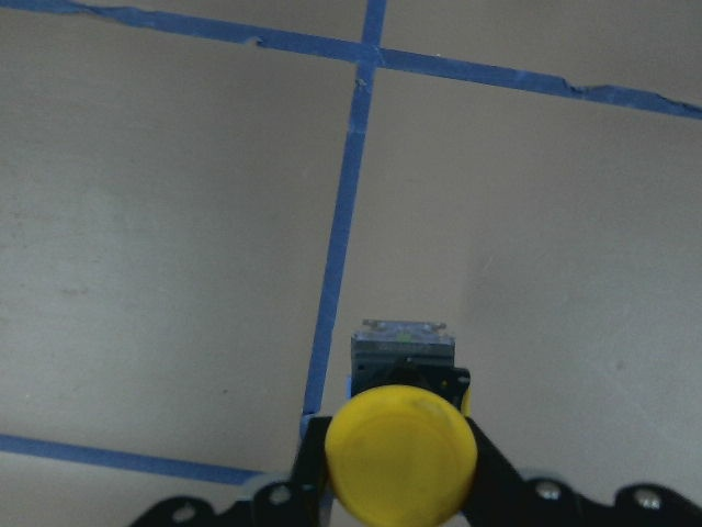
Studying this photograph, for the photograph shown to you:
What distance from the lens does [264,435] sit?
0.29 meters

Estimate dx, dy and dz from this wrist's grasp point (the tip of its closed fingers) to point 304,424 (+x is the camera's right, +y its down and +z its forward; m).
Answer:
(-0.039, 0.033, 0.129)

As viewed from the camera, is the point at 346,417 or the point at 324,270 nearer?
the point at 346,417

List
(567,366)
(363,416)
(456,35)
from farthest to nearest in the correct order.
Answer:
1. (567,366)
2. (456,35)
3. (363,416)

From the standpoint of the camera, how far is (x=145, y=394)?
288 millimetres

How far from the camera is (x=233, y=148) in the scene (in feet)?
0.90

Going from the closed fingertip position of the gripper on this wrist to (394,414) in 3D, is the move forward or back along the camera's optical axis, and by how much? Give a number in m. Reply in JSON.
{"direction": "back", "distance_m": 0.026}

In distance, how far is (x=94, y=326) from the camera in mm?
283

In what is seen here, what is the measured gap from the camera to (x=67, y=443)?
11.44 inches

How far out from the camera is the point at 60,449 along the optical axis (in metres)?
0.29

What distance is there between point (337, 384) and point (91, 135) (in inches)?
7.47

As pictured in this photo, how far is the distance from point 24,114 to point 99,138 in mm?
41

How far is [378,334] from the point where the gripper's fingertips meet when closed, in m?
0.05

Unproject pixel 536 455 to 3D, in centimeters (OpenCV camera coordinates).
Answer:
(10.6, 11.0, 29.3)

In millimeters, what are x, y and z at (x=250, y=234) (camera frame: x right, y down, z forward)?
(-56, -16, 278)

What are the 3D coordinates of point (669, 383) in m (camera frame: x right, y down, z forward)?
(0.180, 0.068, 0.289)

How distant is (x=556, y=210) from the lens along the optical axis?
278 mm

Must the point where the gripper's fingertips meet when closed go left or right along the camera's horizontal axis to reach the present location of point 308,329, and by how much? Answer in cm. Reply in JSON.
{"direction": "left", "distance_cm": 3.7}

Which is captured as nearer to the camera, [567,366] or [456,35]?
[456,35]

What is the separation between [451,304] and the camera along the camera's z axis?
0.28 metres

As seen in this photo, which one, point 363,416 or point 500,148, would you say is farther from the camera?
point 500,148

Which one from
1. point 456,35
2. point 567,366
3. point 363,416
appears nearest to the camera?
point 363,416

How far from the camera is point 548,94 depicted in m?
0.27

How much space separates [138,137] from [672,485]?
1.183 ft

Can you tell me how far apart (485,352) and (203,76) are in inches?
8.43

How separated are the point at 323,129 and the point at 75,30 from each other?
13.9 cm

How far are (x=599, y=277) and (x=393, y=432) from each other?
198 millimetres
